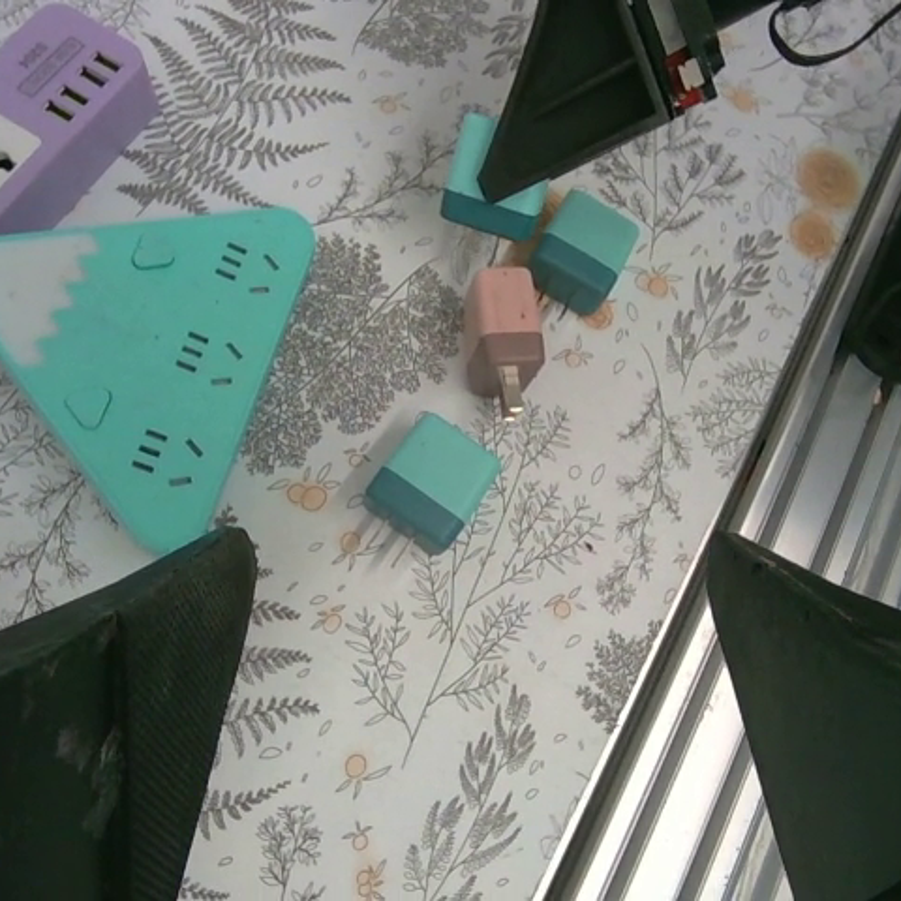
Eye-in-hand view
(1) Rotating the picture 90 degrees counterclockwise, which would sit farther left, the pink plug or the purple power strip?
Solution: The purple power strip
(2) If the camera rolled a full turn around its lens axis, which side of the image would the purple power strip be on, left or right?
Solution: Left
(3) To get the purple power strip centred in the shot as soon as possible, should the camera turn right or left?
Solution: Left
